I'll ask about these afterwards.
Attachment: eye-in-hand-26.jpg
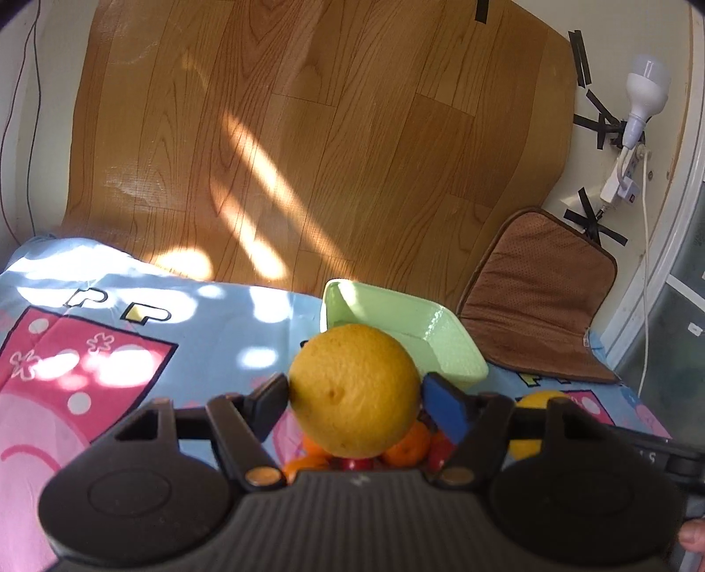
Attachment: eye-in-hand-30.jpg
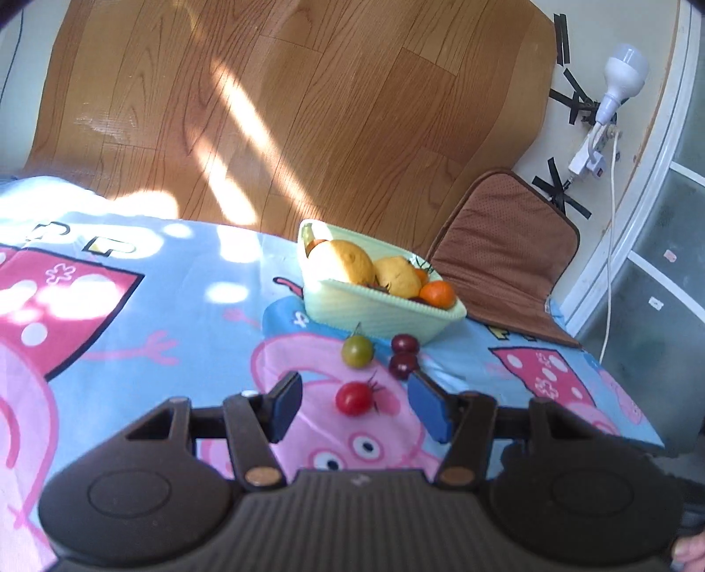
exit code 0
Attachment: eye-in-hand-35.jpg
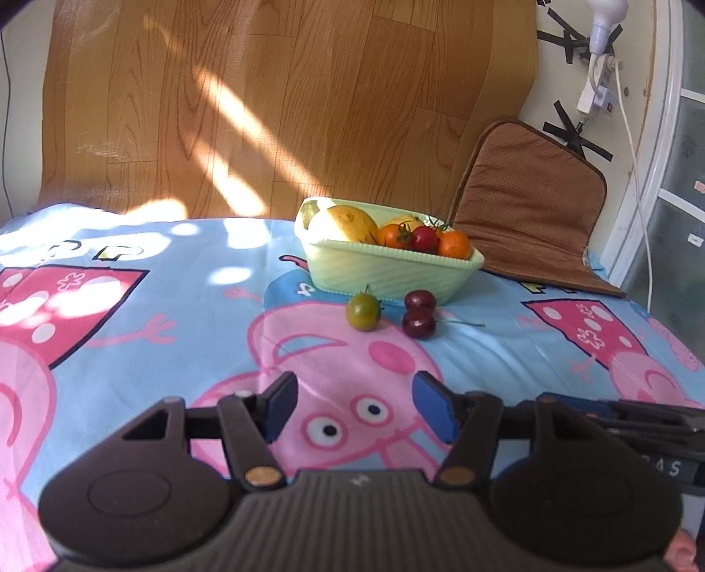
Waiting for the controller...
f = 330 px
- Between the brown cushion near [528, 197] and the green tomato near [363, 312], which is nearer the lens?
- That would be the green tomato.
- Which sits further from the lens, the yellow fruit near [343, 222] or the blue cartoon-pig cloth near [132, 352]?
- The yellow fruit, by depth.
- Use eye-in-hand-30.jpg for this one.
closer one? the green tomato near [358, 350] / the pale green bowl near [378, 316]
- The nearer one is the green tomato.
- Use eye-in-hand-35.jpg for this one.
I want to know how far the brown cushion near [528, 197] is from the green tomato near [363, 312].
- Best guess: 0.447 m.
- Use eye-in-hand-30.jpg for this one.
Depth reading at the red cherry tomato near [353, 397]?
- Roughly 0.213 m.
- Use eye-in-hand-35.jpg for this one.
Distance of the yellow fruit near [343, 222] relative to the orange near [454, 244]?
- I get 0.105 m.
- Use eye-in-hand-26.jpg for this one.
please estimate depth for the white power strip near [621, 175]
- Around 0.407 m.
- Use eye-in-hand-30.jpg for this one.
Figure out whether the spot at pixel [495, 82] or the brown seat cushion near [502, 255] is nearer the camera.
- It looks like the spot at pixel [495, 82] is nearer.
